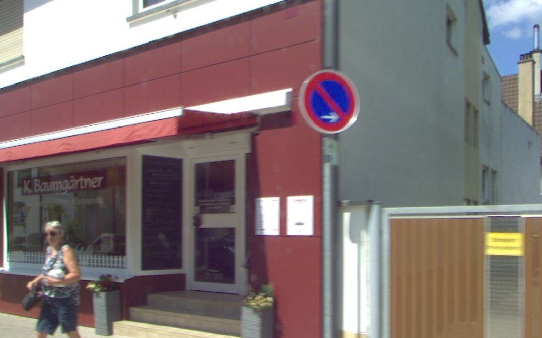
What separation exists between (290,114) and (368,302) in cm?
211

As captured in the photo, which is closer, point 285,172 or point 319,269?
point 319,269

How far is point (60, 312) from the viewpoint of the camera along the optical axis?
486 centimetres

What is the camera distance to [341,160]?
18.1 feet

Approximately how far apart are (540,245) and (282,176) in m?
2.61

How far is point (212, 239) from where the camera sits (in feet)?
33.8

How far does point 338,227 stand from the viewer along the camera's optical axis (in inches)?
211

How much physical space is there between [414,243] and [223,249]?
4126mm

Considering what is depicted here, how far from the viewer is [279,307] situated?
18.4 ft

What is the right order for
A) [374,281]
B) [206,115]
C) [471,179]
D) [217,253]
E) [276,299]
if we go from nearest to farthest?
[374,281] < [276,299] < [206,115] < [217,253] < [471,179]

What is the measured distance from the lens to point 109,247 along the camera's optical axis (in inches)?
305

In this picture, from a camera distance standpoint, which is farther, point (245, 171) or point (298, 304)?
point (245, 171)

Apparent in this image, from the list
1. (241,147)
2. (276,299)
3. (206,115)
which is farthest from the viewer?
(241,147)

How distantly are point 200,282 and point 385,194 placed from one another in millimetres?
3316

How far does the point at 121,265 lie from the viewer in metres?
7.34

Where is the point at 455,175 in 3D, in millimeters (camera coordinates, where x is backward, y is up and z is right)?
(-11019, -152, 3932)

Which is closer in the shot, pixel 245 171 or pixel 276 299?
pixel 276 299

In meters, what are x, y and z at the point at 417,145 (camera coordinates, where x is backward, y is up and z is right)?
(-8.63, 0.36, 2.43)

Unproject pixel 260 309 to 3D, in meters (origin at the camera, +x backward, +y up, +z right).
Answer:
(-5.37, -1.49, -0.11)

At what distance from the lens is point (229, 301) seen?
6.70 meters

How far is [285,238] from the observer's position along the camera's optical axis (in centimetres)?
568

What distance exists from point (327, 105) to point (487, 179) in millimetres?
11054

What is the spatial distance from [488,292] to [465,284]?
0.70 ft
